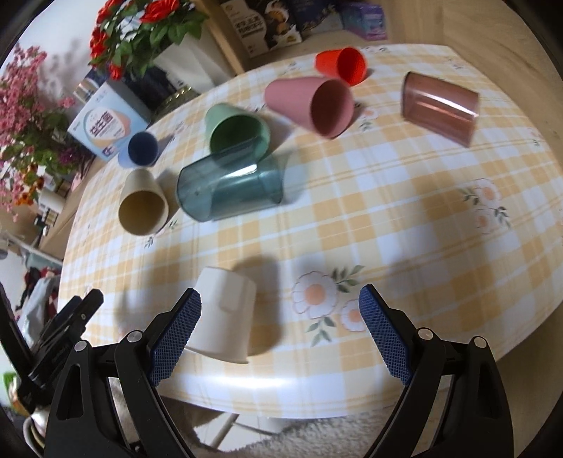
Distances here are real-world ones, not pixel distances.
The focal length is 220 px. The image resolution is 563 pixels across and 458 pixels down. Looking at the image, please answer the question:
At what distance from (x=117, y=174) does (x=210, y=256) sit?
440 mm

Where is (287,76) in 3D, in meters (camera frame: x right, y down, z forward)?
(0.018, -0.298, 0.334)

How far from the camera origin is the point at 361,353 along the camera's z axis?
14.1 centimetres

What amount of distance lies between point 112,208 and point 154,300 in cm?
28.3

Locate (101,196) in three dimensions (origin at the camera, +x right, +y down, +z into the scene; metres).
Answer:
(-0.467, -0.099, 0.430)

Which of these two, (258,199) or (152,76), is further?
(152,76)

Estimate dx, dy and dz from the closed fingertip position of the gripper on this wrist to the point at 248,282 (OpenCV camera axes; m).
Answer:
(-0.023, 0.000, 0.034)

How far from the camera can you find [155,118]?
56.1 cm

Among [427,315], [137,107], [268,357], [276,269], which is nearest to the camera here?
[427,315]

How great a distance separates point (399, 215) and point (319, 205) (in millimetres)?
76

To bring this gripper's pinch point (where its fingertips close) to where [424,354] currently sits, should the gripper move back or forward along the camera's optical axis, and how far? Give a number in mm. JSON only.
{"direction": "back", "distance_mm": 73}

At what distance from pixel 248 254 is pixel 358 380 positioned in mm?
151

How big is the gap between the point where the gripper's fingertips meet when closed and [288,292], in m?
0.053

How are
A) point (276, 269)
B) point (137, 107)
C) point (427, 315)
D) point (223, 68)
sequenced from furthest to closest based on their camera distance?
1. point (137, 107)
2. point (223, 68)
3. point (276, 269)
4. point (427, 315)

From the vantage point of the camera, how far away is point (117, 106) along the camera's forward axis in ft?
1.450

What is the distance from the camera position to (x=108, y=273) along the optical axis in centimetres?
28.8

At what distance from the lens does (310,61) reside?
0.341m

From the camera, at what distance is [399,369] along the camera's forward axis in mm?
62

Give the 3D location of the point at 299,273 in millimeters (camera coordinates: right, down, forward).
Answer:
(19, 34, 183)

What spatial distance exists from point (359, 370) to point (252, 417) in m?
0.104

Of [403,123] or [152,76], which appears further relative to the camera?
[152,76]

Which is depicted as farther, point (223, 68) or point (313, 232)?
point (223, 68)

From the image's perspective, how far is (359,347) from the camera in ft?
0.469

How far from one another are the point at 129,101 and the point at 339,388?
0.796 meters

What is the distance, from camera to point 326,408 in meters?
0.129

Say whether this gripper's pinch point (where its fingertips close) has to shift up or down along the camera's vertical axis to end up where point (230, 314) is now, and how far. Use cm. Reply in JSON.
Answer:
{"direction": "down", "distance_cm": 1.9}

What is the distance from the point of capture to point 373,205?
0.605ft
